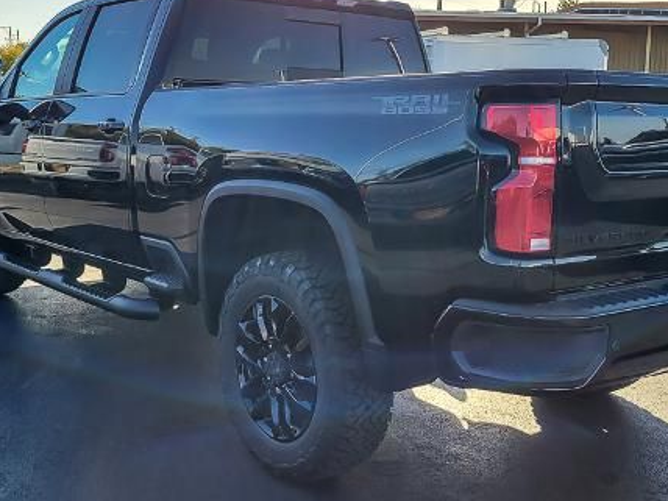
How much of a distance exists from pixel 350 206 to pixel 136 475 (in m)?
1.46

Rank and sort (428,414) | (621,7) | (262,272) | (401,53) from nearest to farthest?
(262,272) → (428,414) → (401,53) → (621,7)

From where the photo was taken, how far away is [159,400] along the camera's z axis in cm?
437

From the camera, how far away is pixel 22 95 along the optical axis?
5.49 m

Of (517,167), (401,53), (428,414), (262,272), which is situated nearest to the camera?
(517,167)

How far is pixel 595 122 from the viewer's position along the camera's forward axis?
8.44 feet

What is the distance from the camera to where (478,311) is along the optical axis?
8.45 feet

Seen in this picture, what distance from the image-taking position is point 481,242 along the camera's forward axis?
8.44ft

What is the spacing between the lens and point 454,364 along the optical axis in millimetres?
2692

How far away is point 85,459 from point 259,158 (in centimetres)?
149

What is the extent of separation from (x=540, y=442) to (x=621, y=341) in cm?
137

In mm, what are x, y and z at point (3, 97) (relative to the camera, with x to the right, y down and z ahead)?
(-2175, -1011, 5677)

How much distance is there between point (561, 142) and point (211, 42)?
2.42 meters

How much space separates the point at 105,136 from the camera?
4.34 metres

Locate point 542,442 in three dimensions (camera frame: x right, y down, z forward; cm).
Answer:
(93, 86, 380)

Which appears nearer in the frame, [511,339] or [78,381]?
[511,339]

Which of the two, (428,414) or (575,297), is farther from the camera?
(428,414)

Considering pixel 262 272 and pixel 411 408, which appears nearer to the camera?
pixel 262 272

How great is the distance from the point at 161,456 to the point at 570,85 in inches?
90.8

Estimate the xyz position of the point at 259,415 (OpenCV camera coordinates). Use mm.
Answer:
(-307, 689, 3579)

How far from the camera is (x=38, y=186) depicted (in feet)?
16.4

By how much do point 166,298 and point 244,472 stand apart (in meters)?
1.04

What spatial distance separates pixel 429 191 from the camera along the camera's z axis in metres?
2.68
